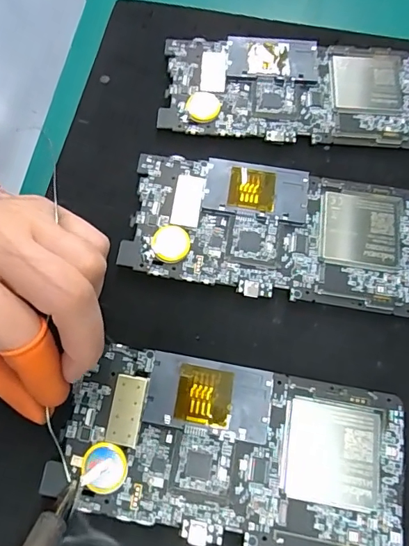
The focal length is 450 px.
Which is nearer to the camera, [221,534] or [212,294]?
[221,534]

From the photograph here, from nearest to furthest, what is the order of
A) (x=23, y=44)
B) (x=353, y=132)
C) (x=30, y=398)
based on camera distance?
(x=30, y=398) < (x=353, y=132) < (x=23, y=44)

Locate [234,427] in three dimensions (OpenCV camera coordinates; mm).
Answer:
(13, 69, 210)

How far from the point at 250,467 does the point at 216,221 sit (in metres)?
0.12

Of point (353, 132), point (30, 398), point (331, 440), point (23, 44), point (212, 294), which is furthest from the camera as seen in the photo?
point (23, 44)

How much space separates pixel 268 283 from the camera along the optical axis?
9.20 inches

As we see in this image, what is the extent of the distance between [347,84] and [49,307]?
22.0cm

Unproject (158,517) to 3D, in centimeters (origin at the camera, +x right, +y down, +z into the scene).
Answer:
(-2.1, 10.5, 20.2)

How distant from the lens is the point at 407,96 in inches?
10.60

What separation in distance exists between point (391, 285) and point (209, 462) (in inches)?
4.94

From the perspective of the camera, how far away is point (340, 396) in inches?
8.55

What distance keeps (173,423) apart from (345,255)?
4.76 inches

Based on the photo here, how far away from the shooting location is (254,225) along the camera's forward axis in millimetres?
242

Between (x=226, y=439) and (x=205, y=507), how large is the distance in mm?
29

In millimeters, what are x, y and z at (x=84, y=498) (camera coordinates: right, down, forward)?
(-54, 99, 202)

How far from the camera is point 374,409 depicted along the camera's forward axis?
8.48 inches

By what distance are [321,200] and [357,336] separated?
0.242ft

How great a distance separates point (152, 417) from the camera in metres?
0.21

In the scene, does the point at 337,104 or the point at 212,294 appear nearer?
the point at 212,294

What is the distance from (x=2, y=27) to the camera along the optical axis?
4.742 feet

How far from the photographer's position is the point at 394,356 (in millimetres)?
232

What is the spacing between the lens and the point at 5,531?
0.659 feet

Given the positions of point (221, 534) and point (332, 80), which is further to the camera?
point (332, 80)
